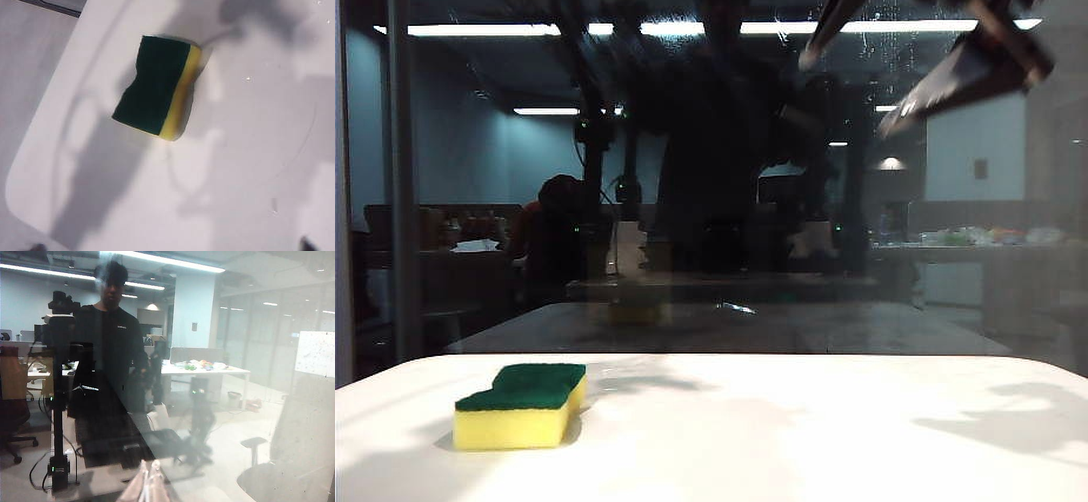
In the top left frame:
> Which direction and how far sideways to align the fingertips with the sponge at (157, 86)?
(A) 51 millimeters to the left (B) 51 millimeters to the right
(A) 51 millimeters to the left
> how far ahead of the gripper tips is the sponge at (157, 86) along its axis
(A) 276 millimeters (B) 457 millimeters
(A) 276 millimeters
